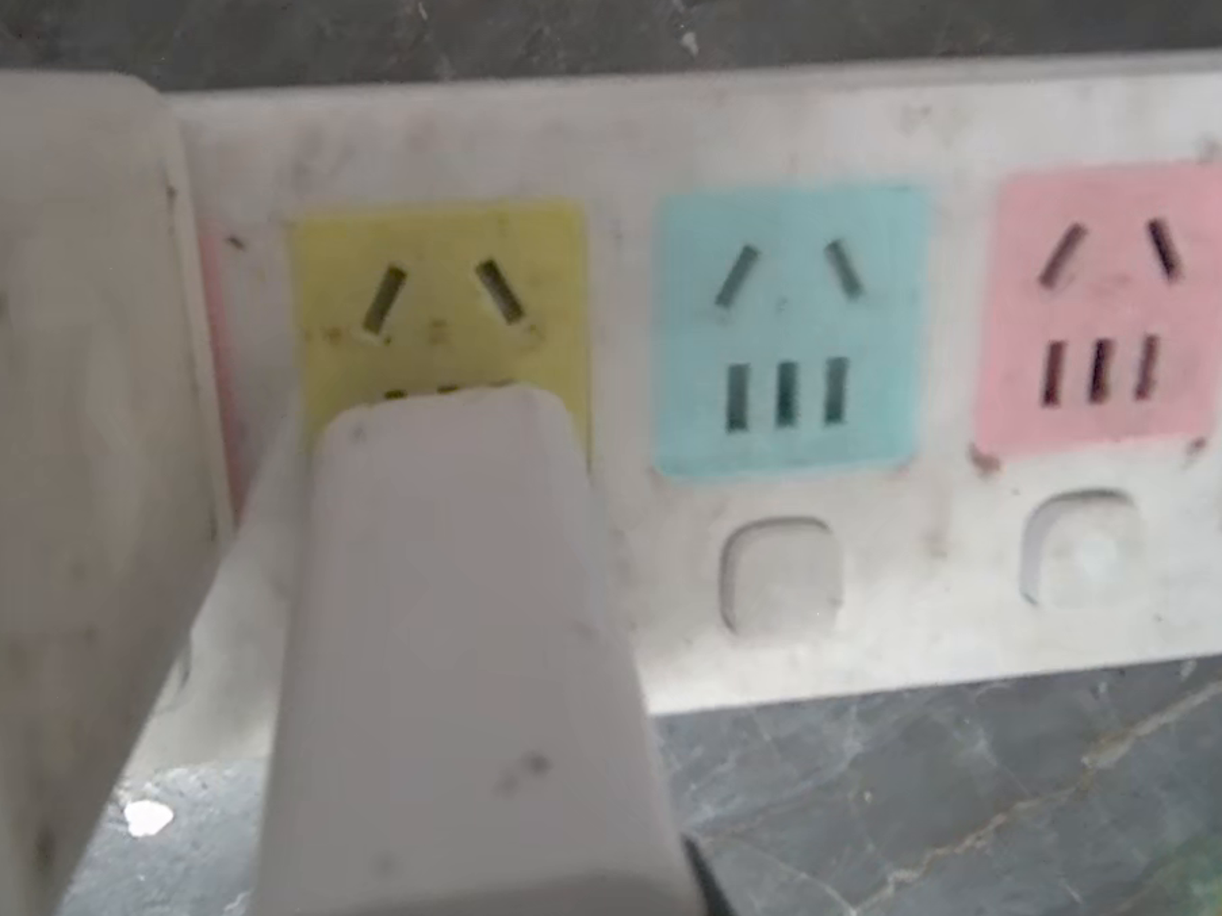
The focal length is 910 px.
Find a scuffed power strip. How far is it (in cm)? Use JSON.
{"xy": [1045, 365], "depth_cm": 11.6}
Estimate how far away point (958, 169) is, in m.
0.109
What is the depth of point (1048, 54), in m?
0.138
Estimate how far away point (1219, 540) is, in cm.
12.5
